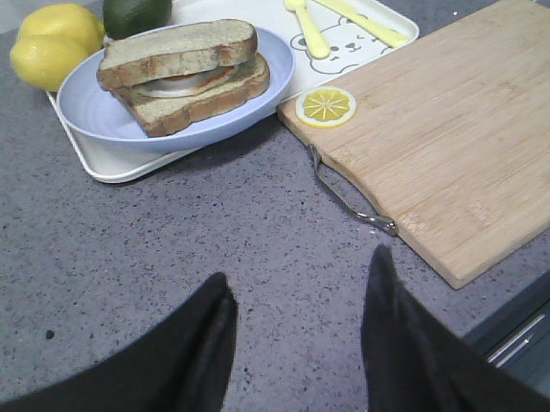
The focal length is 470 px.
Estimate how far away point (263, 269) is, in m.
0.349
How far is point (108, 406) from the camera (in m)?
0.064
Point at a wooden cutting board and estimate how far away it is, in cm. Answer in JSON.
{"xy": [477, 139], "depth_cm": 39.9}
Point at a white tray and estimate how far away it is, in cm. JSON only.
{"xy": [355, 48], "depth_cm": 52.7}
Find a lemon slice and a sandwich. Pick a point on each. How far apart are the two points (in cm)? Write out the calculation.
Lemon slice: at (327, 105), depth ≈ 43.6 cm
Sandwich: at (177, 77), depth ≈ 42.5 cm
Offset in the image plane ≈ 13.7 cm
Depth offset = 43.6 - 42.5 = 1.1 cm
Straight-line distance = sqrt(offset in the image plane^2 + depth offset^2) = sqrt(13.7^2 + 1.1^2) = 13.7 cm
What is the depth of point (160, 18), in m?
0.547
